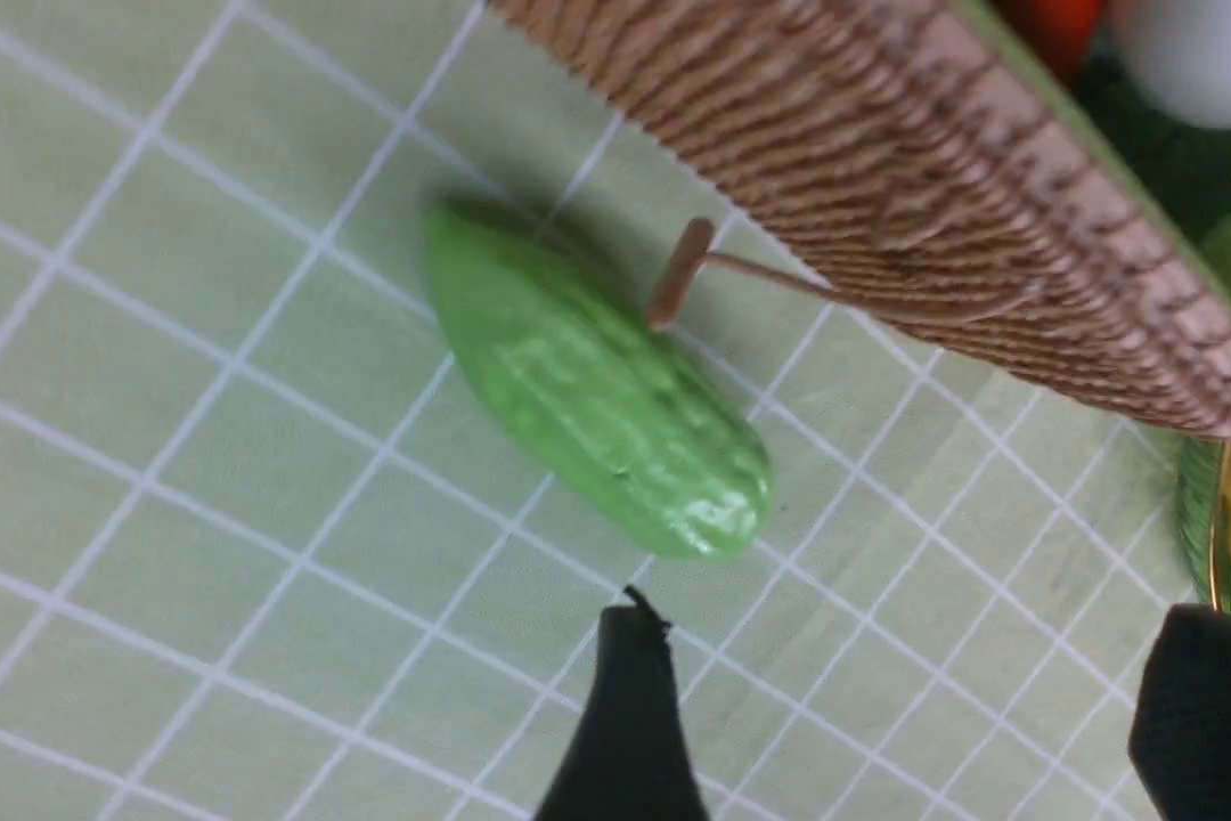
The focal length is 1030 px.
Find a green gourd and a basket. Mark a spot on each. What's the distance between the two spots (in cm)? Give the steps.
Green gourd: at (584, 383), depth ≈ 23.9 cm
Basket: at (867, 115), depth ≈ 18.2 cm
Offset across the image ≈ 6.4 cm
Depth offset = 23.9 − 18.2 = 5.7 cm
Distance = √(offset across the image² + depth offset²) = √(6.4² + 5.7²) = 8.6 cm
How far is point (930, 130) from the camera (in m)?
0.176
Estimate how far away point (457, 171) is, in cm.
26.4
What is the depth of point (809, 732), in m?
0.367
